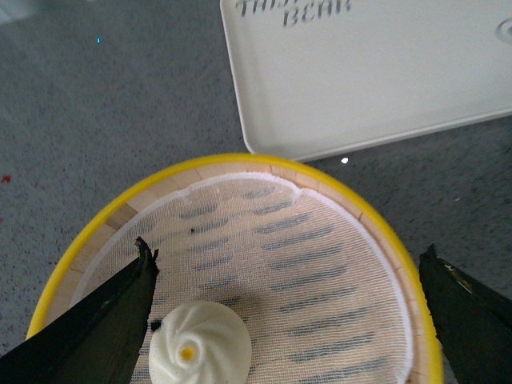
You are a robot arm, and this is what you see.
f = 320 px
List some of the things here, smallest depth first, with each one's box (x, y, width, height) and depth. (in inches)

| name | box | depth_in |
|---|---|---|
| white swirled bun | [149, 301, 103, 83] | 6.4 |
| white rectangular tray | [221, 0, 291, 161] | 12.4 |

